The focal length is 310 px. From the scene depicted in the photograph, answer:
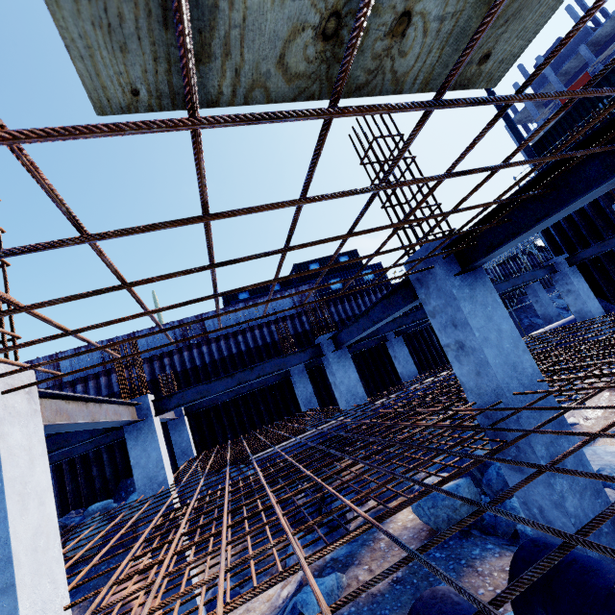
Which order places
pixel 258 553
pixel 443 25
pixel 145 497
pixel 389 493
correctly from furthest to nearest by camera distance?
pixel 389 493 > pixel 145 497 > pixel 258 553 > pixel 443 25

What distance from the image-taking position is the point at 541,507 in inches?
132

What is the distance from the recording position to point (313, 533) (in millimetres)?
8586

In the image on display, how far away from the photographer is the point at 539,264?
30.7 m

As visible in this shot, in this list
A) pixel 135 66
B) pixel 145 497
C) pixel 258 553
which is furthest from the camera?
pixel 145 497

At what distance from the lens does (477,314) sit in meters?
3.63

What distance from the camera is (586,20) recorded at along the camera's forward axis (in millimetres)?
1080

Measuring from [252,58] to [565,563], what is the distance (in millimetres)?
3363

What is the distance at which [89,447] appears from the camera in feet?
35.3

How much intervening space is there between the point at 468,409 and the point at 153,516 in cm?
655

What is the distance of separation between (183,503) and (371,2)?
14530 millimetres

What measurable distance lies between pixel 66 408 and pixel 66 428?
0.80 ft

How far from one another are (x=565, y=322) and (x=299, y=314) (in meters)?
13.0

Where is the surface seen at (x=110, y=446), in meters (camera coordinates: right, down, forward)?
(-9.40, 6.61, 14.63)

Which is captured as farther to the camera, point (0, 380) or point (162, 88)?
point (0, 380)

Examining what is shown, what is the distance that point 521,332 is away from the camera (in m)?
26.1

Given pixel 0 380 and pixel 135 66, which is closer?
pixel 135 66

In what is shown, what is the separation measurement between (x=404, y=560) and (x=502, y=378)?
2.64 m

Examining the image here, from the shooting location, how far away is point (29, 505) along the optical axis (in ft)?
7.79

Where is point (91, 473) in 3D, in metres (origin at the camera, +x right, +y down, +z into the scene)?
(-9.89, 7.60, 14.10)

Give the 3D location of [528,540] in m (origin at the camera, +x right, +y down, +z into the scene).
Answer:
(1.74, 1.83, 2.42)

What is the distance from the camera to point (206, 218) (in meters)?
1.29

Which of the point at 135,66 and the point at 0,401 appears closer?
the point at 135,66
